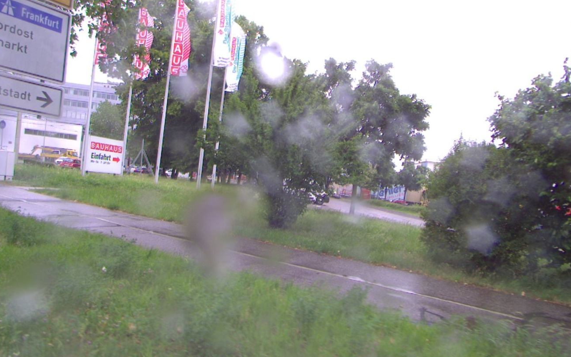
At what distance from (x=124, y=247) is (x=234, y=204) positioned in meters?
10.5

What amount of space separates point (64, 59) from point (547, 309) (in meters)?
8.96

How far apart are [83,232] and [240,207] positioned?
9.48 meters

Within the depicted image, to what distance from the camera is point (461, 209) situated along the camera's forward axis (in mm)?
9503

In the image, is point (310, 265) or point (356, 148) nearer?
point (310, 265)

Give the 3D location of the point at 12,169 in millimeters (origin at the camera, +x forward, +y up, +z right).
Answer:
(20422, 374, -12569)

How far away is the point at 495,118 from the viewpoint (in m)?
9.75

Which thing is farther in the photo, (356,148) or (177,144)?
(177,144)

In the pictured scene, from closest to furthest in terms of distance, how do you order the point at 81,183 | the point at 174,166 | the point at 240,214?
the point at 240,214 < the point at 81,183 < the point at 174,166

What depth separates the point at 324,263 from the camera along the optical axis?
8812 millimetres

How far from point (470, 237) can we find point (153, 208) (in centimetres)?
993

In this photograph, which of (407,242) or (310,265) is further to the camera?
(407,242)

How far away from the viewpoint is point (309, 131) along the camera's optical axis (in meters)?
11.7

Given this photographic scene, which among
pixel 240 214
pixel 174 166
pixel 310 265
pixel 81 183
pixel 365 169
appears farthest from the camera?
pixel 174 166

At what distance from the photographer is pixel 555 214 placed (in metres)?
8.87

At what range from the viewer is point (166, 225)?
11827 millimetres

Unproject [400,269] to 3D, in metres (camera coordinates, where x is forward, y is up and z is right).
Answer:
(9.16, -1.89, 2.46)

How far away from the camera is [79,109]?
7.42m

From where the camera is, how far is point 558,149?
811 cm

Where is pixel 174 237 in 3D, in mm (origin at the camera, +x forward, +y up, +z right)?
(10109, -1336, -2566)

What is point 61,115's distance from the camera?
7447mm

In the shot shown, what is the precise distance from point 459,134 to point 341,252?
12.7 ft

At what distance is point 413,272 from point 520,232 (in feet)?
7.96
